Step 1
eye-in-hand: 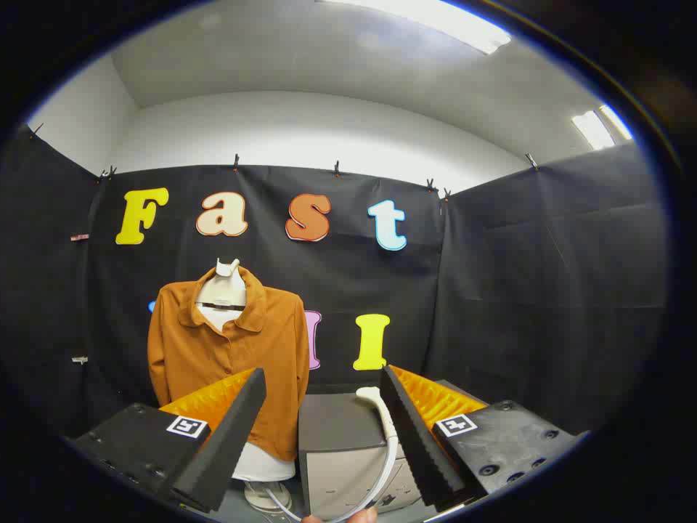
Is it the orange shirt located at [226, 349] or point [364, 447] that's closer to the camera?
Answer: point [364, 447]
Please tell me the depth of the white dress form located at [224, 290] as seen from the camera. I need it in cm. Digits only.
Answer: 53.5
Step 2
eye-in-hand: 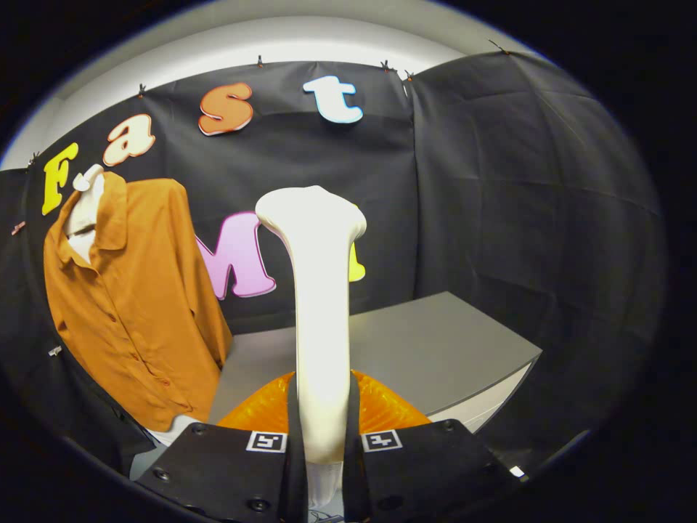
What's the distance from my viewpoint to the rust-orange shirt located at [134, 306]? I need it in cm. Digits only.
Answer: 26.4
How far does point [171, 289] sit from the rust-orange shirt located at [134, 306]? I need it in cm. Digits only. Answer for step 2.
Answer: 9.1
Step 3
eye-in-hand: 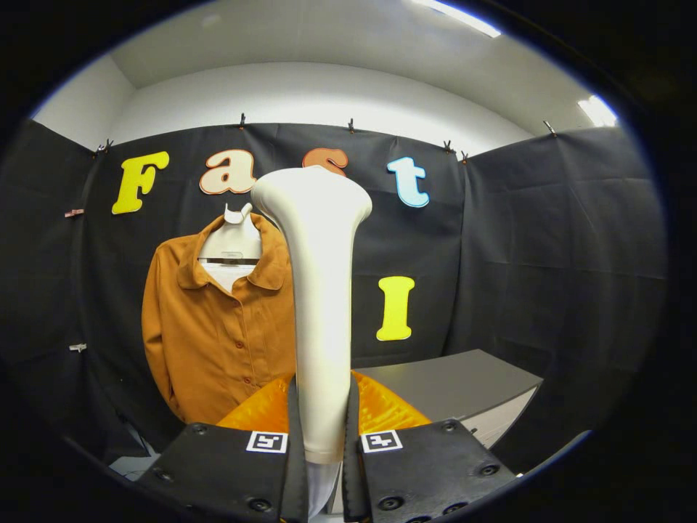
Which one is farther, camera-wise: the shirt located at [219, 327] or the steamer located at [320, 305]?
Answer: shirt
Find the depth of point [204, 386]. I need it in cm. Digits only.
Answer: 37.2
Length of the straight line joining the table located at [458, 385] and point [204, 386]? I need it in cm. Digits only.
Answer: 59.0
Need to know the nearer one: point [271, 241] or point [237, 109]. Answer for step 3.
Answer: point [271, 241]
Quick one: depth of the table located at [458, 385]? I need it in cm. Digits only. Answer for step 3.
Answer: 46.3
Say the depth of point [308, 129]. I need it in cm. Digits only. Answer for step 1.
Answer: 116.3
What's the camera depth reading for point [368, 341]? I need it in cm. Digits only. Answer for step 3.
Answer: 92.6
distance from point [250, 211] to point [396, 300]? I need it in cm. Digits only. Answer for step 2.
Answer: 67.6
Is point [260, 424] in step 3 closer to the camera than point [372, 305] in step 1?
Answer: yes
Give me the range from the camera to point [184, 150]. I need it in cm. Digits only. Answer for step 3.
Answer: 73.7
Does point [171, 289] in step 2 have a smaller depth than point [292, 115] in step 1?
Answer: yes
